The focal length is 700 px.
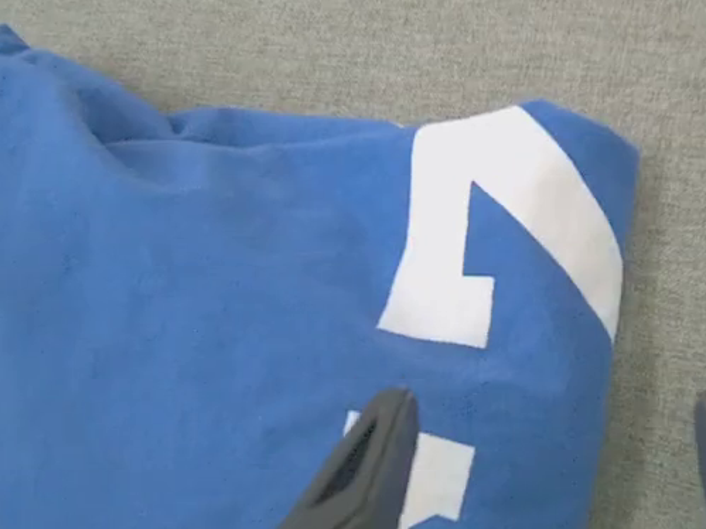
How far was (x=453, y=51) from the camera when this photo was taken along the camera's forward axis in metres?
0.20

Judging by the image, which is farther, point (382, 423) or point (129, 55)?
point (129, 55)

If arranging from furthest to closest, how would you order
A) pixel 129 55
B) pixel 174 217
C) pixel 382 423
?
pixel 129 55 > pixel 174 217 > pixel 382 423

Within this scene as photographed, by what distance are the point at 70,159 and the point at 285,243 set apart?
0.182 feet

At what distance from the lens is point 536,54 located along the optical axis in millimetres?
190

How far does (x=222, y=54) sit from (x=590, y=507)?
18.5 centimetres

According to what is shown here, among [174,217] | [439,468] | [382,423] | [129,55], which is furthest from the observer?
[129,55]

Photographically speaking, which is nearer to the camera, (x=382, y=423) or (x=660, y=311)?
(x=382, y=423)

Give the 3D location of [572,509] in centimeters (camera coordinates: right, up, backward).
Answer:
(4.3, -5.0, -13.4)

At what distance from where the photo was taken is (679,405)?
0.14m

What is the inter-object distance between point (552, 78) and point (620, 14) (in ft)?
0.08

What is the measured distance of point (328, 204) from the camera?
170 mm

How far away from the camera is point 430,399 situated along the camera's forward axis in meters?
0.14

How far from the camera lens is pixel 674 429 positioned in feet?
0.47

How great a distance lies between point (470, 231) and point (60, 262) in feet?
0.32

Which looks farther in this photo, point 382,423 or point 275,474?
point 275,474

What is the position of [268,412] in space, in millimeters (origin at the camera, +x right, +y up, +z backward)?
(-18, -32, -160)

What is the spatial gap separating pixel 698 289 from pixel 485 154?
0.06m

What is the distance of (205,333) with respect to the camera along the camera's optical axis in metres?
0.17

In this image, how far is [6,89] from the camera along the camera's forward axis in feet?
0.69

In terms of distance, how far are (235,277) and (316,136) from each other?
0.05m

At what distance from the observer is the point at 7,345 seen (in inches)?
7.78

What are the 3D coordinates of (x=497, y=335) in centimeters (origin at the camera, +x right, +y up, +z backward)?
(2.9, -1.5, -14.1)
